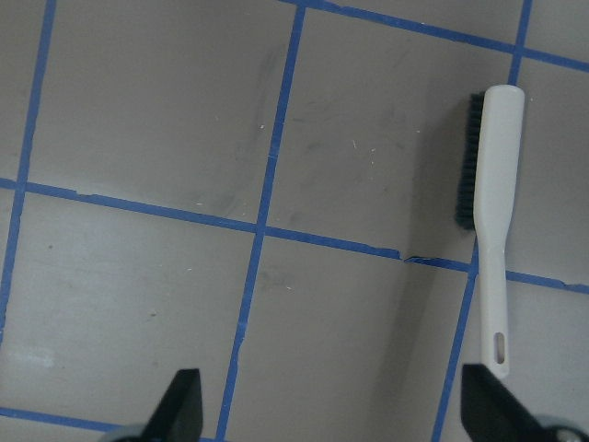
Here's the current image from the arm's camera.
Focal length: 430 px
Operator: In this image, is the brush at x=495, y=114 less than 30 inches from the tips of the fingers? True or false?
Robot: True
